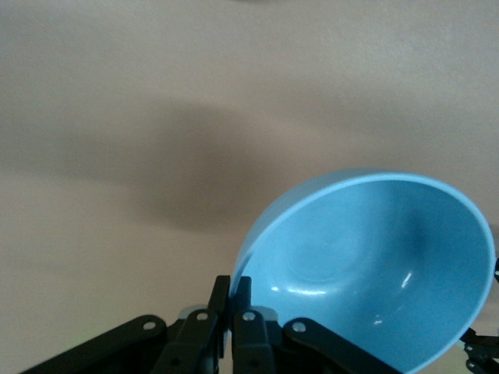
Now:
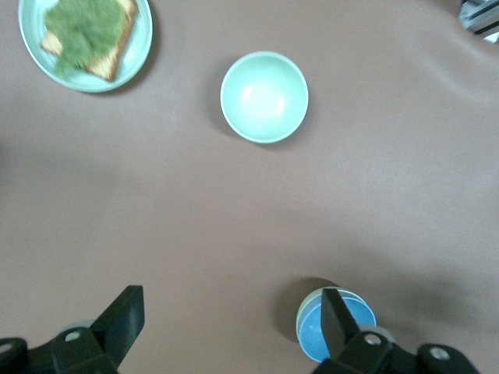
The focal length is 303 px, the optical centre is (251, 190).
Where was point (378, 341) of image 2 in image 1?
on the gripper
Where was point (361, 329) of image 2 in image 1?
on the gripper
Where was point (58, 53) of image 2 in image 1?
out of view
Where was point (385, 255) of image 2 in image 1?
[469, 178]
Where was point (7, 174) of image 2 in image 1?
out of view
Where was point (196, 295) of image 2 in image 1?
[167, 271]
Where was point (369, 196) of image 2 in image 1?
[453, 76]
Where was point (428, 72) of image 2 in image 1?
out of view
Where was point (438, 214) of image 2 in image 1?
out of view
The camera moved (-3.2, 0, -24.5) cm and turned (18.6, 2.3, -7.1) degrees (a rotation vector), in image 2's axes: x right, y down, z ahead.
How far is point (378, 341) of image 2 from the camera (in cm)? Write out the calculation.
In image 1: it moves with the camera, so can't triangulate
Depth by eye ~ 10.2 cm
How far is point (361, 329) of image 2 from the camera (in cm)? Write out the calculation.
In image 1: it moves with the camera, so can't triangulate
Depth by eye ~ 11.5 cm
